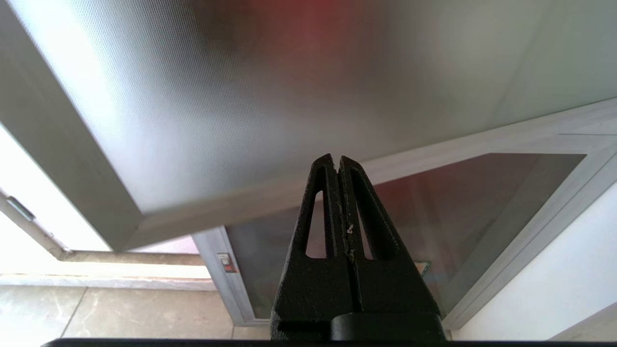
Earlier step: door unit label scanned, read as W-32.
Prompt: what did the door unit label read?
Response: W-32

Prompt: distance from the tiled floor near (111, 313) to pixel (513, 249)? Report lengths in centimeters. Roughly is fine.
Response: about 129 centimetres

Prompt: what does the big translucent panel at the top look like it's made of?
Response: It looks like frosted or textured glass, or a similar plastic.

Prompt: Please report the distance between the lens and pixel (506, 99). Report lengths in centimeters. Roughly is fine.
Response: about 34 centimetres

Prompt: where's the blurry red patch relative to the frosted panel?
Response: The red patch is behind the frosted panel, showing through it.

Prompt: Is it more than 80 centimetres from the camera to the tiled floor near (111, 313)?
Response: yes

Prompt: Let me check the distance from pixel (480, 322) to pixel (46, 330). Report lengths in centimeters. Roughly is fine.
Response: about 142 centimetres

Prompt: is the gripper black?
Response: Yes, it's black.

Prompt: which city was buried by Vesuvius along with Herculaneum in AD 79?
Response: Pompeii

